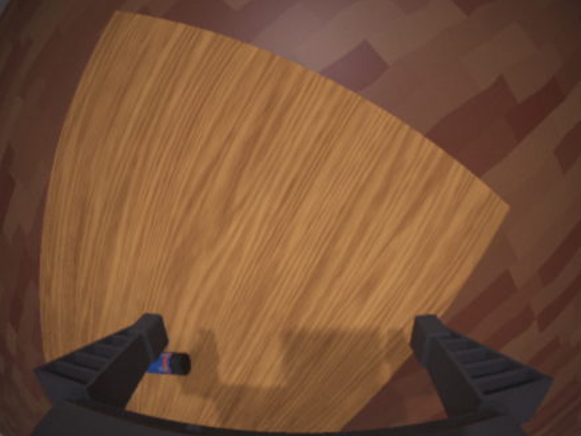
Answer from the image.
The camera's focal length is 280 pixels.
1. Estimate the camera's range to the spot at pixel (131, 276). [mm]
Around 179 mm.
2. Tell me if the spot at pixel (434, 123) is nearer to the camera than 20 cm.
Yes
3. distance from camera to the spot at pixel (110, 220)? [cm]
Somewhere near 17.3 cm.
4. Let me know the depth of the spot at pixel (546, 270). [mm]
Around 151 mm.
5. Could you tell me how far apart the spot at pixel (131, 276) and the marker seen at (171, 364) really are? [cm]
Roughly 7.0 cm.
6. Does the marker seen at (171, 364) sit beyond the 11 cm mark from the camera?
Yes
